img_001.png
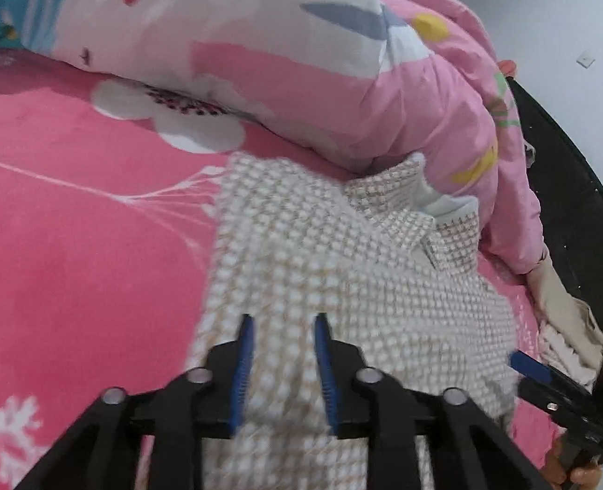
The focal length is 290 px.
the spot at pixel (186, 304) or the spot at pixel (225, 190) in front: spot at pixel (186, 304)
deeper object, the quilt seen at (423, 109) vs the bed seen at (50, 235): quilt
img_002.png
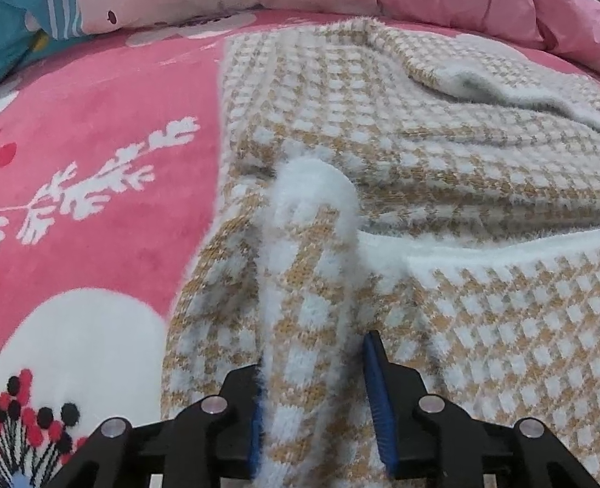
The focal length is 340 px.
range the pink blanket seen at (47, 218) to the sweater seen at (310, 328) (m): 0.188
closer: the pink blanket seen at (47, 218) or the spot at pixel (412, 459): spot at pixel (412, 459)
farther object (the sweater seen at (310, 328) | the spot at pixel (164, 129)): spot at pixel (164, 129)
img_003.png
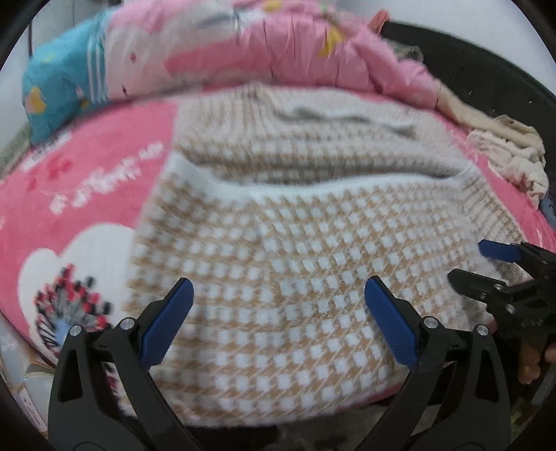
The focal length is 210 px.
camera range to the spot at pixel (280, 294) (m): 0.122
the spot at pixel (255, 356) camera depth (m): 0.102
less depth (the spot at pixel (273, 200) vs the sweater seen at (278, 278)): sweater seen at (278, 278)
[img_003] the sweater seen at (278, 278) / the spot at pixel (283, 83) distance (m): 0.490
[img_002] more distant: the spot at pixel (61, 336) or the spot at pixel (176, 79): spot at pixel (176, 79)
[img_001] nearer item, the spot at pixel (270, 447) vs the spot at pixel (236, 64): spot at pixel (270, 447)
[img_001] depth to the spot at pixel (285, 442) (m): 0.152
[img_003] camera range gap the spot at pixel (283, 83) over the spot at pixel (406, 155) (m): 0.262
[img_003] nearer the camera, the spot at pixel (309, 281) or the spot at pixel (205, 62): spot at pixel (309, 281)
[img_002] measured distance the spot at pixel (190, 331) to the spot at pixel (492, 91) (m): 0.217
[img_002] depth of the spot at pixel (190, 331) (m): 0.115
